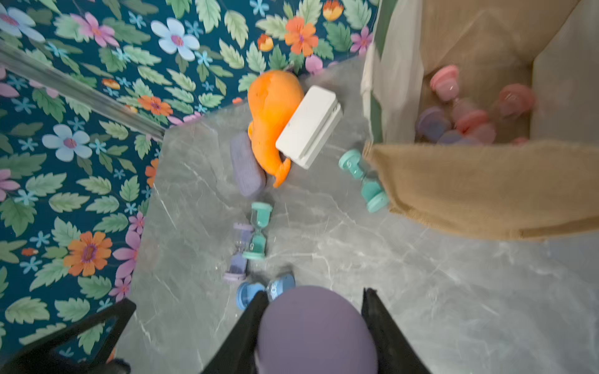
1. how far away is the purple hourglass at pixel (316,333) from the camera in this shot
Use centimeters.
7.1 cm
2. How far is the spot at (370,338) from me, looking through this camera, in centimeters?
7.4 cm
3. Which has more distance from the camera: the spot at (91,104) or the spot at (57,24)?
The spot at (91,104)
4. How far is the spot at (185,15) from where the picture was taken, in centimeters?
39.8 cm
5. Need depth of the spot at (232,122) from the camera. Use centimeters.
57.6 cm
